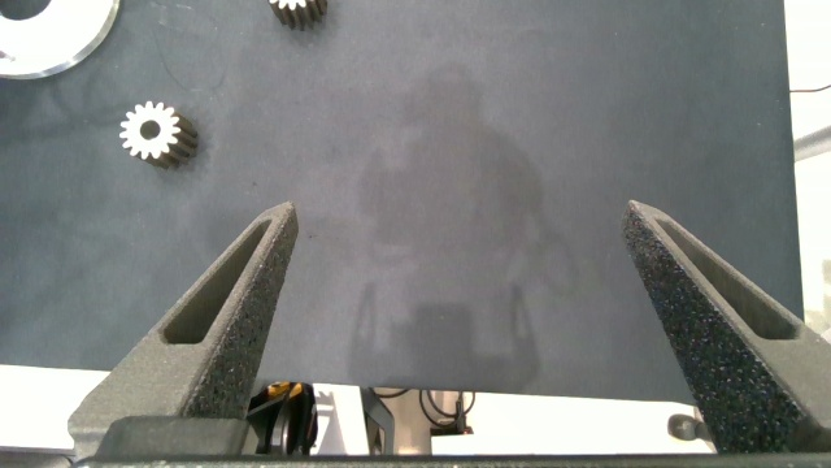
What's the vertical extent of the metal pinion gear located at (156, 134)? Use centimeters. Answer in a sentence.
It stands 2.6 centimeters high.
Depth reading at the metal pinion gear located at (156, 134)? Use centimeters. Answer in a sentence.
I'd say 30.3 centimeters.
